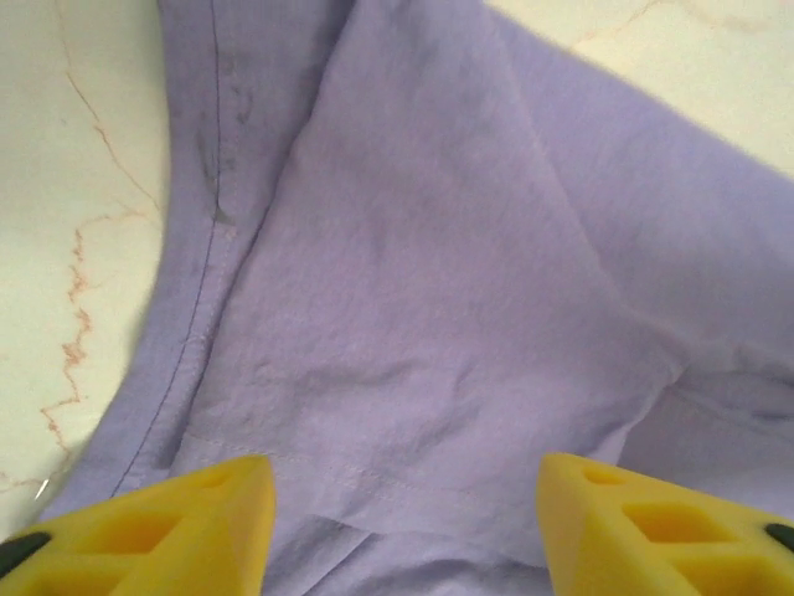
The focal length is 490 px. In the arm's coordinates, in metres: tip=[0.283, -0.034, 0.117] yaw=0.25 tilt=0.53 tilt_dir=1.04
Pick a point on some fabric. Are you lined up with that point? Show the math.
Fabric: at (450, 257)
Going straight down, the gripper lands at: (304, 371)
Gap right in the picture ≈ 0.062 m
Gap up in the picture ≈ 0.043 m
Picture right, in the arm's axes = (cos(yaw), sin(yaw)) = (cos(0.25), sin(0.25)) = (0.969, 0.247)
Picture up, in the arm's axes = (-sin(yaw), cos(yaw)) = (-0.247, 0.969)
Move = gap right * picture right + gap up * picture up = 0.062 * (0.969, 0.247) + 0.043 * (-0.247, 0.969) = (0.049, 0.057) m
New position = tip + move = (0.283, -0.034) + (0.049, 0.057) = (0.332, 0.023) m
Length of the move = sqrt(0.049^2 + 0.057^2) = 0.075 m
Lined up (within 0.02 m)? 0.075 >= 0.02, so no
